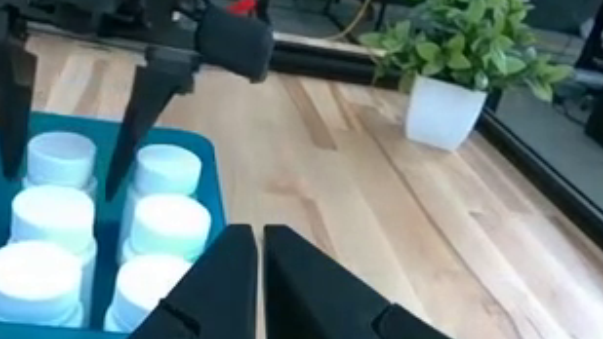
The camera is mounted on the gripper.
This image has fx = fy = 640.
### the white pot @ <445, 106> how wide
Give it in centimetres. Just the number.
6.2

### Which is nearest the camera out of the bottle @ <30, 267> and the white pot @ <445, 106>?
bottle

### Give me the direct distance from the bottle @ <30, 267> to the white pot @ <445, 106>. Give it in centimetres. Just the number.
46.3

